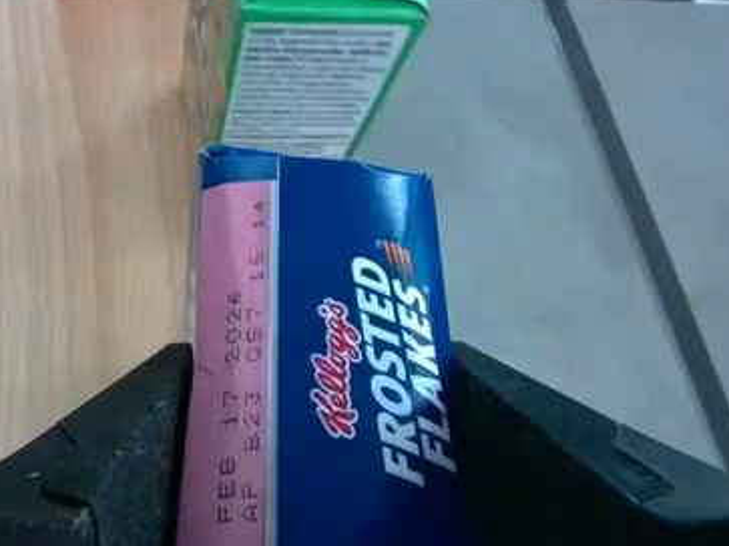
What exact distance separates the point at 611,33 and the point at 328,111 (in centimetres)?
195.9

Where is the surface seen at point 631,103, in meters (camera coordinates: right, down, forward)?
(0.688, -0.444, 1.816)

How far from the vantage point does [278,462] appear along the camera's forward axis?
8.4 centimetres

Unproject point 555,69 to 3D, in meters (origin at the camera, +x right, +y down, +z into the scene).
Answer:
(0.488, -0.530, 1.780)

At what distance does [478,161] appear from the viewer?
1585 mm

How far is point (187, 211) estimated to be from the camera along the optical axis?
24.0 cm

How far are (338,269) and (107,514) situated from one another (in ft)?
0.16

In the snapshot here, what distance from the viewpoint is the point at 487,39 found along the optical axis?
1.74 meters

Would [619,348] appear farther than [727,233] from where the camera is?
No

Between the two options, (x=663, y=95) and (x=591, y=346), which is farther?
(x=663, y=95)

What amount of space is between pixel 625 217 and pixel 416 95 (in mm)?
575

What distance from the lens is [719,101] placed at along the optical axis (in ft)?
6.31

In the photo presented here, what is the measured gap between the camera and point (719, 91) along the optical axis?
76.34 inches

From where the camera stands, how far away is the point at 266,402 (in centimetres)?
8.7

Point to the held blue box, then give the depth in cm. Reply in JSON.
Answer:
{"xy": [334, 494], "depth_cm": 8.4}

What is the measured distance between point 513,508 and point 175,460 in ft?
0.14

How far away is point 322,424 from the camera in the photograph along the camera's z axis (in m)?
0.09

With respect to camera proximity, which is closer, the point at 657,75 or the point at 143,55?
the point at 143,55
